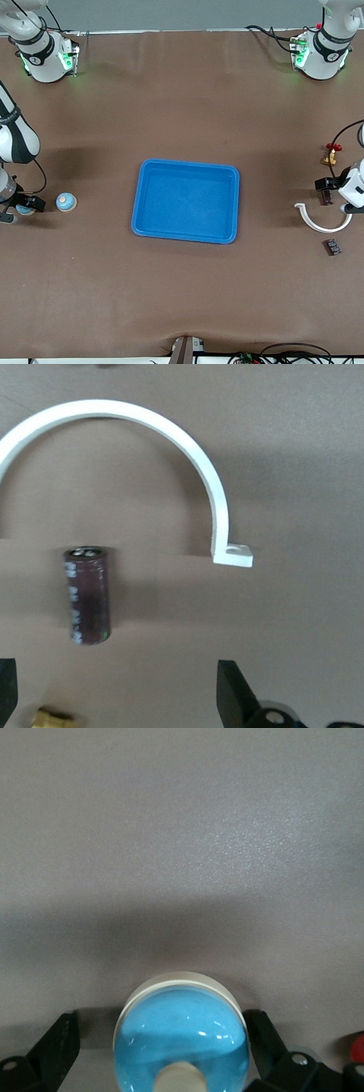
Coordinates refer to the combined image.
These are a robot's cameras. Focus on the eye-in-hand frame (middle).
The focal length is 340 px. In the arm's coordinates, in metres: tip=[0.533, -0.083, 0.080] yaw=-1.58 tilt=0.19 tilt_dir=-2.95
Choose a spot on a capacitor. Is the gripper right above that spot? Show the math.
Capacitor: pixel (87, 596)
Going straight down, the gripper lands at: (119, 601)
Offset right in the image ≈ -0.019 m
Offset up in the image ≈ 0.017 m
Image right, in the arm's axes = (cos(yaw), sin(yaw)) = (cos(-1.58), sin(-1.58)) = (-0.009, -1.000)
Image up, in the arm's axes = (-sin(yaw), cos(yaw)) = (1.000, -0.009)
Move = offset right × image right + offset up × image up = -0.019 × (-0.009, -1.000) + 0.017 × (1.000, -0.009) = (0.017, 0.019) m
New position = tip + move = (0.533, -0.083) + (0.017, 0.019) = (0.550, -0.064) m
Length of the move = √(0.017² + 0.019²) = 0.025 m
Lined up (within 0.02 m)? 0.025 ≥ 0.02, so no
